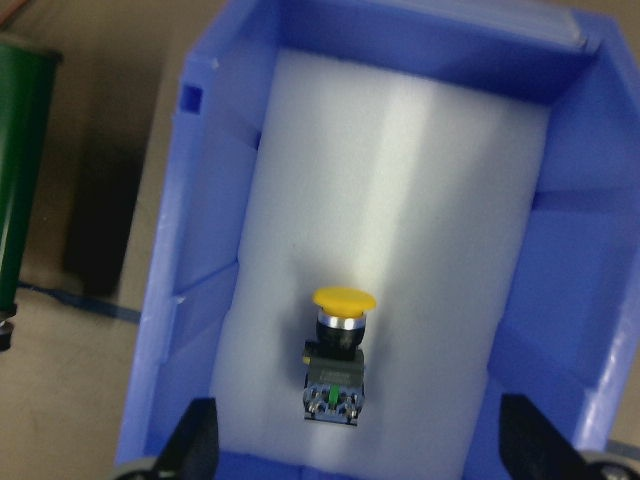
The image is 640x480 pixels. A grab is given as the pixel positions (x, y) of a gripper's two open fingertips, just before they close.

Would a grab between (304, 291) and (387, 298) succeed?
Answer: Yes

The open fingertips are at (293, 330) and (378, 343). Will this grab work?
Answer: Yes

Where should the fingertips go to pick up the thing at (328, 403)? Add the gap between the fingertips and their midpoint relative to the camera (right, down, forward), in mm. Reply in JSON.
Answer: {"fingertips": [[288, 342], [380, 357]], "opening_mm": 58, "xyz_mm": [8, 69, 294]}

